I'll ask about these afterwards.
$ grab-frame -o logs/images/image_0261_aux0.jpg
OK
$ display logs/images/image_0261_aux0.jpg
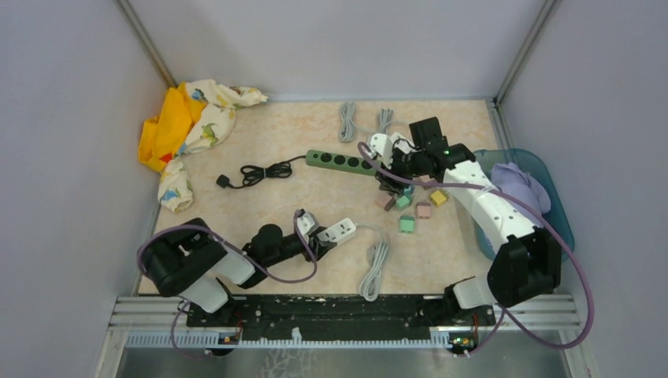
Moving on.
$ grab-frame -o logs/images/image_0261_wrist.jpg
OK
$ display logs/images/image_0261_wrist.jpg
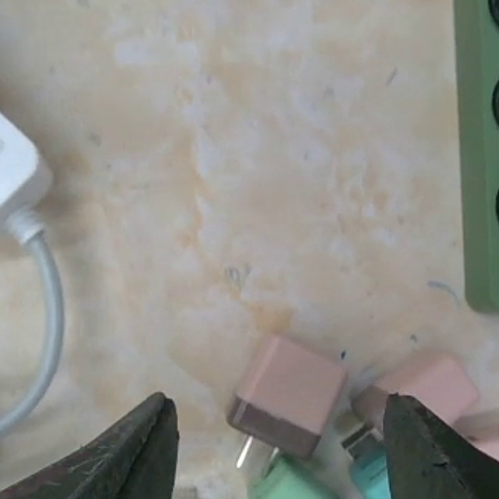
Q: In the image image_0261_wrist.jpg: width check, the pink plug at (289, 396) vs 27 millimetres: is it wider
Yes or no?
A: yes
